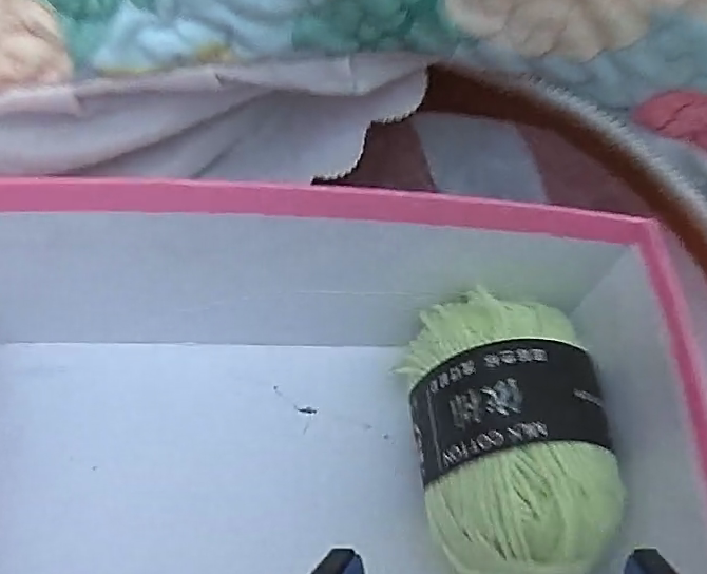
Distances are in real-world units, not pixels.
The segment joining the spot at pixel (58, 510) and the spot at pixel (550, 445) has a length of 18.9cm.
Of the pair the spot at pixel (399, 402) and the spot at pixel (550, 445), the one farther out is the spot at pixel (399, 402).
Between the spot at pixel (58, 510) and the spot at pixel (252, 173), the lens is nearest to the spot at pixel (58, 510).
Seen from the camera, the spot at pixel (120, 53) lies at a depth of 26.1cm.
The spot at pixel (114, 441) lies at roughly 30.6cm from the camera.
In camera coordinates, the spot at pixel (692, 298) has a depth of 31.6cm.
